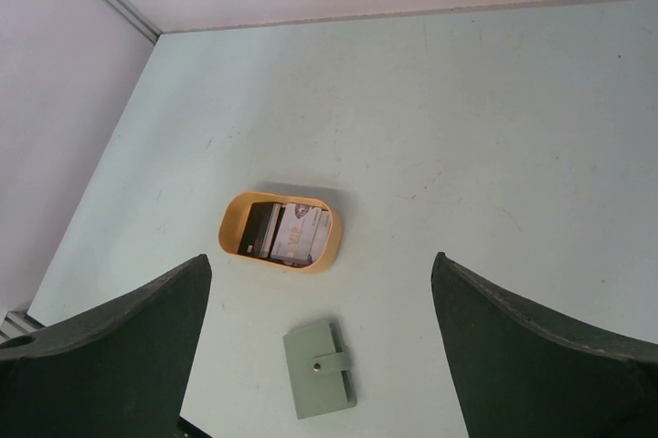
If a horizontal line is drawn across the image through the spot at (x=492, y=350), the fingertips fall above it.
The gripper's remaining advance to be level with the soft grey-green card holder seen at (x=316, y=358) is 9.2 cm.
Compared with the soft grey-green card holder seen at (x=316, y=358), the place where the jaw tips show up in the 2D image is higher.
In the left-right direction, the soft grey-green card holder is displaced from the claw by 0.8 cm left.
